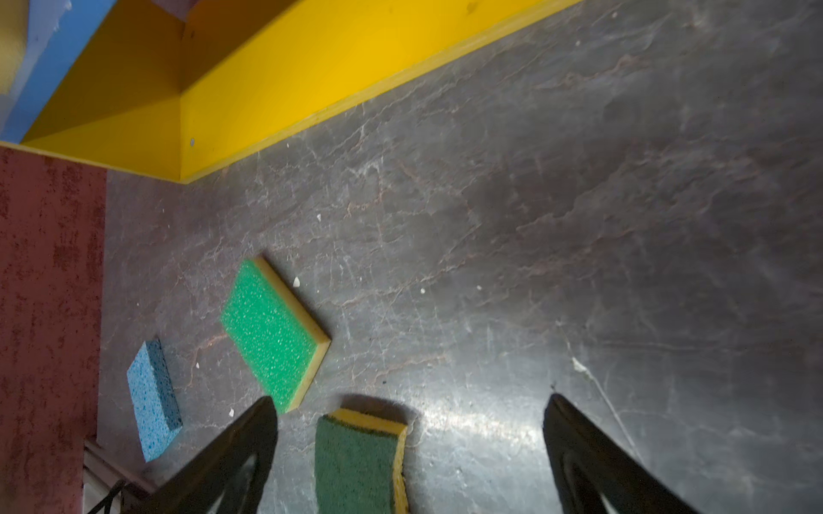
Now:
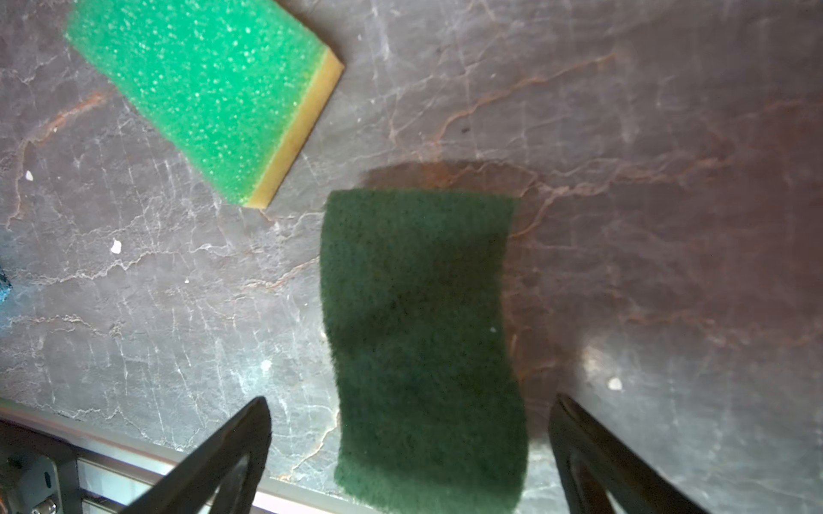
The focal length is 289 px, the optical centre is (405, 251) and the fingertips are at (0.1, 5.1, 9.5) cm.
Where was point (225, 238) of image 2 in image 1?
[280, 419]
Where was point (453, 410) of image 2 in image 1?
out of view
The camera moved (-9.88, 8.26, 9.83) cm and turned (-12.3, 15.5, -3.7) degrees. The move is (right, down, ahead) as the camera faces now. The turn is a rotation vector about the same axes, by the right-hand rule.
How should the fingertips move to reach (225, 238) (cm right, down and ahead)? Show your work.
Same point in image 1: (280, 419)
Lens distortion: small, but non-square pixels can throw off triangulation
Depth ≈ 14.4 cm
Right of the camera = (x - centre x) * depth / focal length = (225 - 405) * 14.4 / 289 = -9.0 cm
Down from the camera = (y - centre y) * depth / focal length = (238 - 251) * 14.4 / 289 = -0.6 cm
Offset = (right, down, depth) - fingertips = (-9.0, -0.6, 14.4) - (0.1, 5.1, 9.5) = (-9.1, -5.7, 4.9) cm
If I closed now, would that point be between the fingertips? no
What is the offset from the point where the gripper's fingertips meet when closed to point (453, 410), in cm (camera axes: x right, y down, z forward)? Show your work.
Same point in image 1: out of view, so can't triangulate
Depth ≈ 9.9 cm
Right of the camera ≈ 1.6 cm
Down from the camera ≈ 5.1 cm
Offset = (right, down, depth) - fingertips = (1.6, 5.1, 9.9) - (0.1, 5.1, 9.5) = (1.5, 0.0, 0.4) cm
If I closed now, would that point be between the fingertips? yes
